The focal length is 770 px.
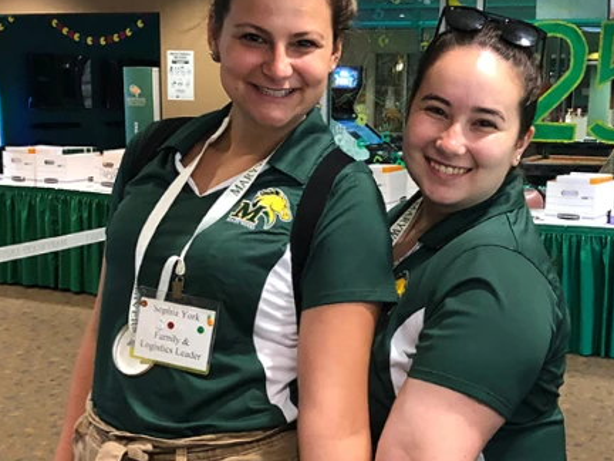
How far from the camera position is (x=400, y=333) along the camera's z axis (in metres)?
0.93

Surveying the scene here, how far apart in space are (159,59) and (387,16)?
196cm

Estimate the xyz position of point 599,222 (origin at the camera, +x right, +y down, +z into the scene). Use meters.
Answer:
(1.46, -0.04, 3.83)

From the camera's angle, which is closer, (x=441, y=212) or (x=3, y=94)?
(x=441, y=212)

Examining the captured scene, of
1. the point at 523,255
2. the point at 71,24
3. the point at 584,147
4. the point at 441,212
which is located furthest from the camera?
the point at 71,24

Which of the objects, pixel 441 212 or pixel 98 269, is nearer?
pixel 441 212

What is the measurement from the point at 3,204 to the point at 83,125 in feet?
12.9

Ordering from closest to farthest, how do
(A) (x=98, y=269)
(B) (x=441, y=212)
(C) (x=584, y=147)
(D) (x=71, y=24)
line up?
(B) (x=441, y=212), (A) (x=98, y=269), (C) (x=584, y=147), (D) (x=71, y=24)

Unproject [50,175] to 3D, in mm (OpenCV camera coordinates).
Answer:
(-1621, -346, 4919)

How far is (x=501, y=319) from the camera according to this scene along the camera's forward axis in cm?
83

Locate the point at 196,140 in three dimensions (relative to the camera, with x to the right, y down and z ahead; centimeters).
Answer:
(-16, -13, 111)

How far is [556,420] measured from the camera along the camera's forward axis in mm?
973

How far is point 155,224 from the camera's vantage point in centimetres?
101

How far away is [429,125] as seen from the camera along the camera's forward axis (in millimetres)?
1015

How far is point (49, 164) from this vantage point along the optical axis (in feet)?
16.1

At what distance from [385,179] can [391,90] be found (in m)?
2.40

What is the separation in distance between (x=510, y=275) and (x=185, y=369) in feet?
1.35

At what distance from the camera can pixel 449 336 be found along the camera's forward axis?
832mm

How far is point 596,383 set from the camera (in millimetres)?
3547

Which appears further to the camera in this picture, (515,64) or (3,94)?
(3,94)

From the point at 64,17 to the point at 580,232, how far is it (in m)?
5.37

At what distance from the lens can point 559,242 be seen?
12.5ft

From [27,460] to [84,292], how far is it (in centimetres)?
219
